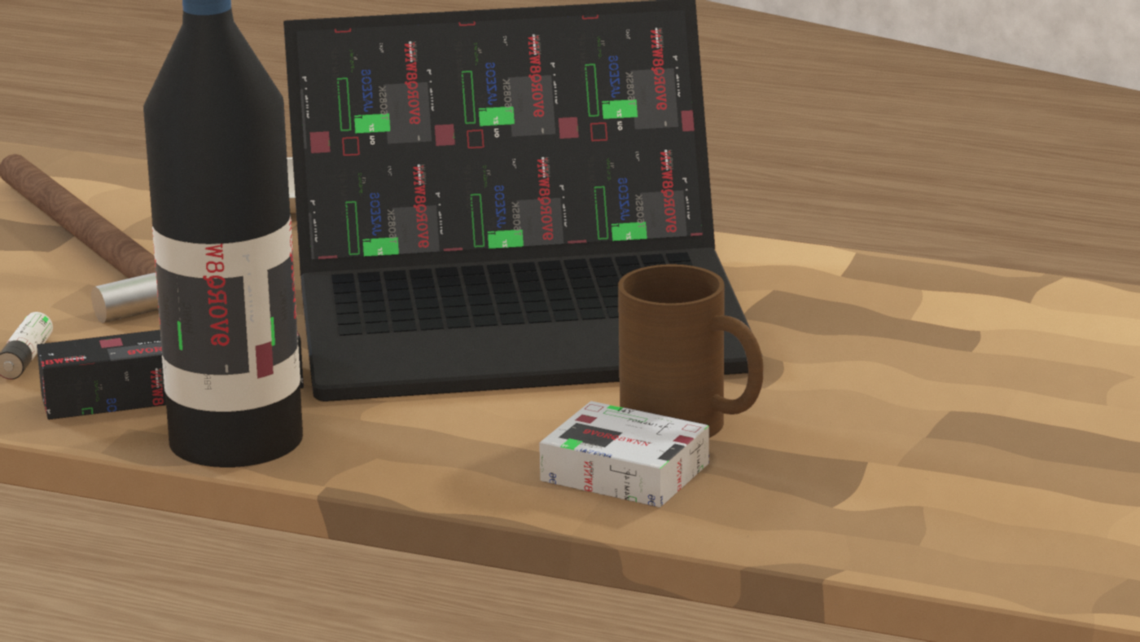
Query: Using depth, how far is the box at (x=624, y=454) from the battery at (x=24, y=345) (cm)?
Result: 46 centimetres
Query: Give me the depth of the box at (x=624, y=454). (Unit: cm)
Result: 192 centimetres
Query: Compute the depth of the surface at (x=660, y=288) in camera coordinates. (Unit: cm)
Result: 202 centimetres
Query: Looking at this photo, what's the depth of the battery at (x=24, y=345) (cm)?
Result: 212 centimetres
Query: How far off is the bottle at (x=222, y=247) from whoever took this picture (cm)?
Result: 192 centimetres
